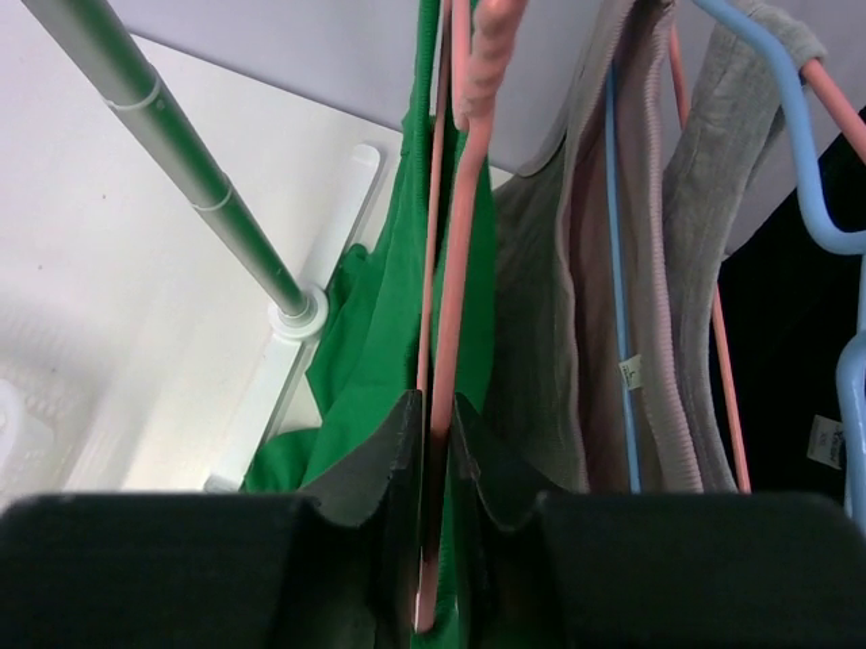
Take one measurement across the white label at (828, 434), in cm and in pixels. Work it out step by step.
Physical size ~ 2.1 cm
Endpoints: (823, 463), (831, 419)
Apparent size = sqrt((831 - 823)**2 + (463 - 419)**2) = 45 px
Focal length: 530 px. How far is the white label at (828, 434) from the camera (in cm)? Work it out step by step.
Distance = focal length * physical size / apparent size = 530 * 2.1 / 45 = 24.7 cm
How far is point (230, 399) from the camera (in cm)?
49.3
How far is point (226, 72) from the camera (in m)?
0.576
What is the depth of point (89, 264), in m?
0.520
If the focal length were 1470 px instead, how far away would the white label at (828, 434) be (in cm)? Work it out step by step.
Distance = focal length * physical size / apparent size = 1470 * 2.1 / 45 = 68.6 cm
